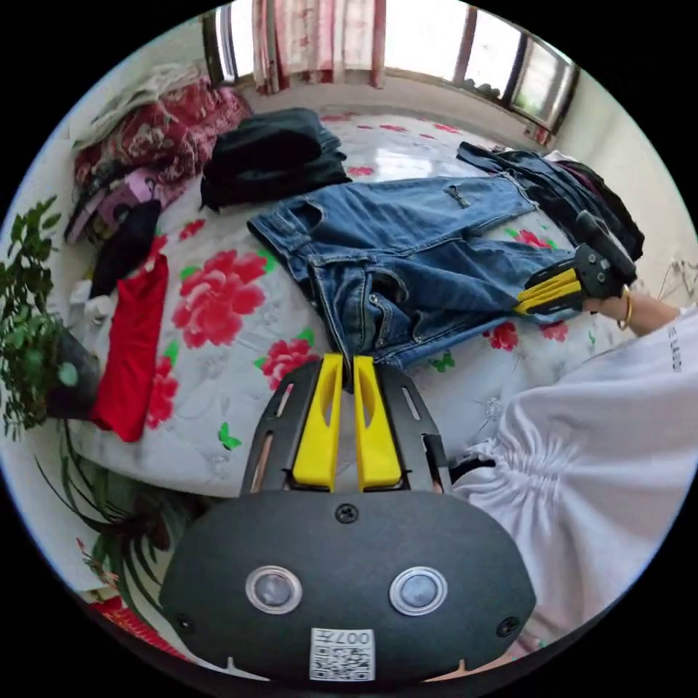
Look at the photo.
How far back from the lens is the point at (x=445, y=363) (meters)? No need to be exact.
0.24 m
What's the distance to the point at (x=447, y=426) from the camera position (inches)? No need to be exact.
9 in
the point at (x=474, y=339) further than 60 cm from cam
no
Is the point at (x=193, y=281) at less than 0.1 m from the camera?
no
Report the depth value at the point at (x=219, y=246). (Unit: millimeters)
309 mm
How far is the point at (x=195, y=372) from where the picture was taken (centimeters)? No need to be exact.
24 cm
